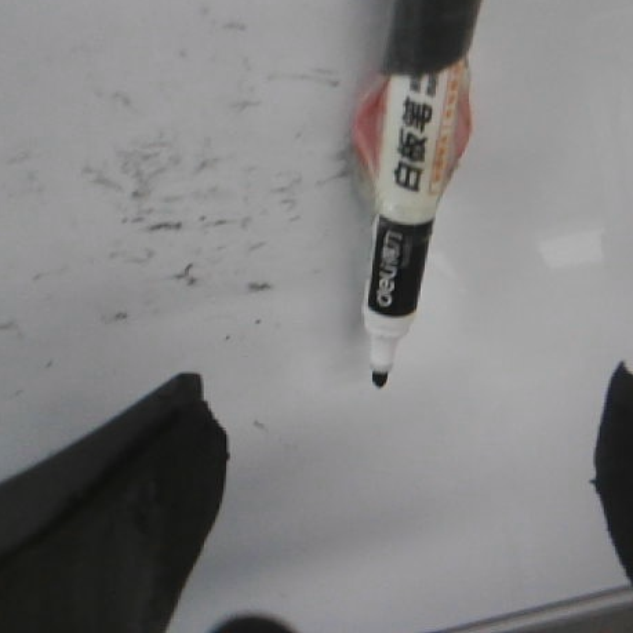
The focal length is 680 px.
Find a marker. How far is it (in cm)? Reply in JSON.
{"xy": [411, 126], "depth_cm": 14.9}
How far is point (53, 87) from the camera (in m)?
0.155
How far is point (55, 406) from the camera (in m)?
0.206
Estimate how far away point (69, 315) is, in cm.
18.9
